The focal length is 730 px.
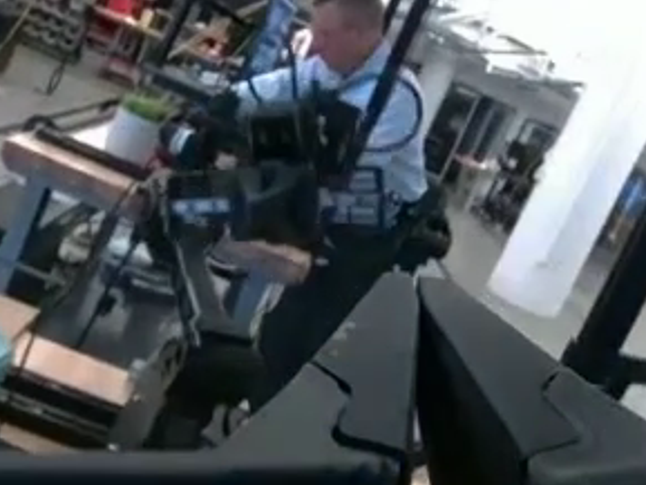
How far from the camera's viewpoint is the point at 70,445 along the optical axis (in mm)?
752

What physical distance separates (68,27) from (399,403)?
515.3 centimetres

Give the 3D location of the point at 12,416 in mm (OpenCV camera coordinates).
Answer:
(-304, 170, 741)

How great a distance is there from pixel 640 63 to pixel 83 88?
3.547 meters

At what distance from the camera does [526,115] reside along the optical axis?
4662mm

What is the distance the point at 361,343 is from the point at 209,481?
48mm

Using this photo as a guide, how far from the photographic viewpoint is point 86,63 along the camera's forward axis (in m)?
4.783

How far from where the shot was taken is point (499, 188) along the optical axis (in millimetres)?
4744

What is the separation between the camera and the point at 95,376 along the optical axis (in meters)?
0.865

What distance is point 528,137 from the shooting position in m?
4.683

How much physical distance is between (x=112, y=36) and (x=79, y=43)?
221 mm

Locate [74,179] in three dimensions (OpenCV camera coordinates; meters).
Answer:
(-0.584, -0.151, 1.733)

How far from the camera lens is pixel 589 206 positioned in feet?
14.088

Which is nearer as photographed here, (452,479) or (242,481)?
(242,481)

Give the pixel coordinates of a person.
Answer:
(403, 117)

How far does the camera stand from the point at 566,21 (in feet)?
14.776

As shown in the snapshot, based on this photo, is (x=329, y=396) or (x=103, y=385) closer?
(x=329, y=396)
